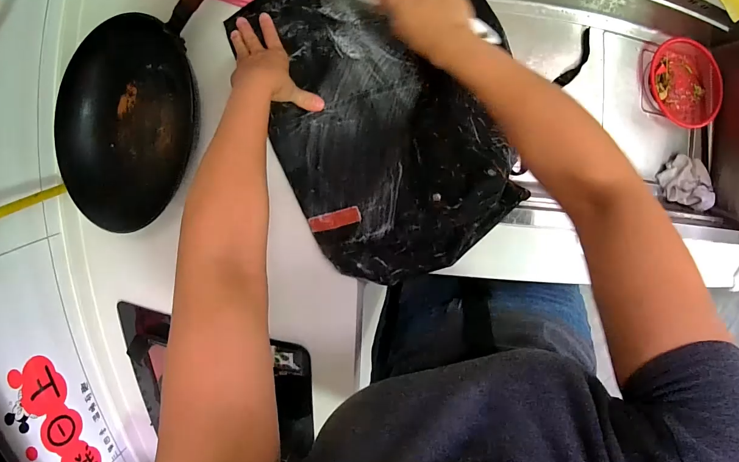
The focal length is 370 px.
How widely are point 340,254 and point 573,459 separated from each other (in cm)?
38.4

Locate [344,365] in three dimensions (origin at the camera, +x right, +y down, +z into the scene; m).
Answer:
(-0.038, 0.211, 0.558)

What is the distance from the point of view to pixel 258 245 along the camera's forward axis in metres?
0.307

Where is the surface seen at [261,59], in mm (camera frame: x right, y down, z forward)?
(-130, -208, 406)

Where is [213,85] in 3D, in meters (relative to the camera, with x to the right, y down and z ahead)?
(-0.219, -0.203, 0.463)

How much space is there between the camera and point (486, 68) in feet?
0.996

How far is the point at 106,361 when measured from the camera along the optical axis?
0.666m

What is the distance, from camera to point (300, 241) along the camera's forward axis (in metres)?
0.506

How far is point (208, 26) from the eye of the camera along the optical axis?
46.0 centimetres

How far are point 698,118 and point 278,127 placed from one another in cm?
80.5

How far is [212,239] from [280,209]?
23.6 centimetres

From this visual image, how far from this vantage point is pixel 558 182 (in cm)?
27.5

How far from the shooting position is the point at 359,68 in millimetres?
439

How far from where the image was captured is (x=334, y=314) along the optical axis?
0.531 meters

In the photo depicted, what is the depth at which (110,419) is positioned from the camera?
66.9 cm
